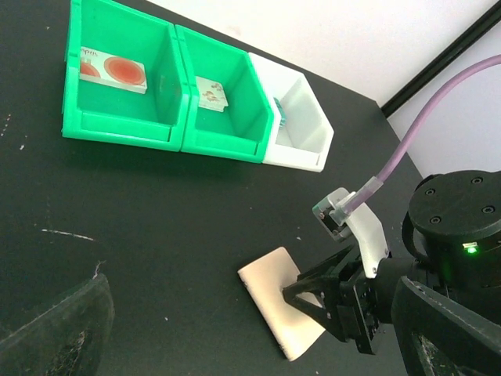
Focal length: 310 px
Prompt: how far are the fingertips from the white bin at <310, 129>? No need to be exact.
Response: 441 millimeters

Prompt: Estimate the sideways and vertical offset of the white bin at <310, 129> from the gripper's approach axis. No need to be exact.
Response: right by 90 millimeters / down by 57 millimeters

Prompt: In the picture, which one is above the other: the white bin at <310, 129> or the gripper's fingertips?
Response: the white bin at <310, 129>

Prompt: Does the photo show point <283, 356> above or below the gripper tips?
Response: below

